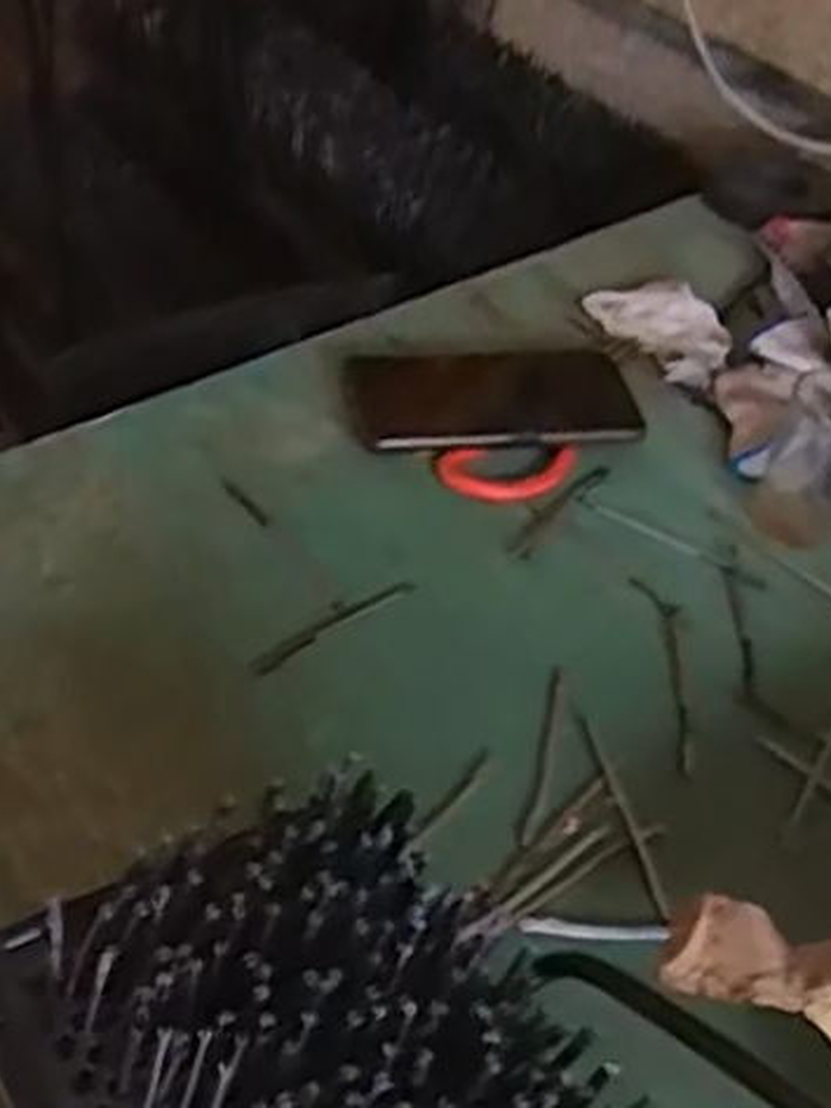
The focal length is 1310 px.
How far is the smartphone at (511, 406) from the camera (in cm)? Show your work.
Opposite edges: (347, 404), (632, 395)
Actual span across the line of sight ≈ 16.1 cm
Apparent span = sqrt((632 - 347)^2 + (404 - 395)^2) = 285 px
Depth = focal length * actual span / apparent span = 1310 * 16.1 / 285 = 74.0 cm
